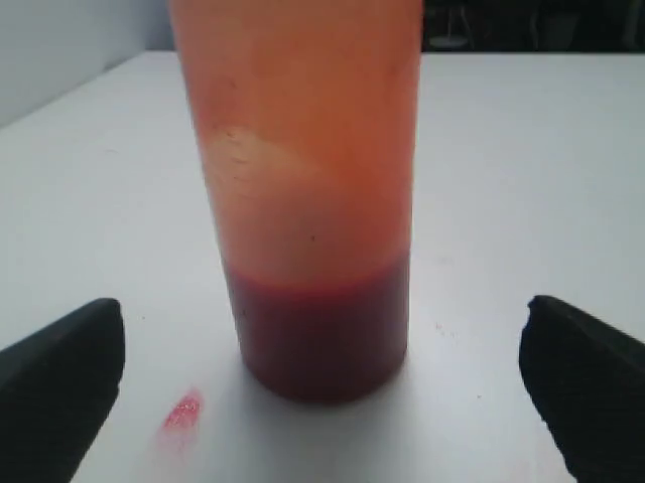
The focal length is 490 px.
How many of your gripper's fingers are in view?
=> Two fingers.
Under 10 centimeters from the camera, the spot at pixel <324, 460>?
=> no
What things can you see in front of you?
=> I can see a tall, cloudy orange container with dark red at the bottom, a white surface with a red smudge on it, and my two black gripper fingers.
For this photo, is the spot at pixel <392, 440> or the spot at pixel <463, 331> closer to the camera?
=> the spot at pixel <392, 440>
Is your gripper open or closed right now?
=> My gripper is open, with its two fingers well apart.
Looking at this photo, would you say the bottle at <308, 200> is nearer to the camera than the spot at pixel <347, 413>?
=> yes
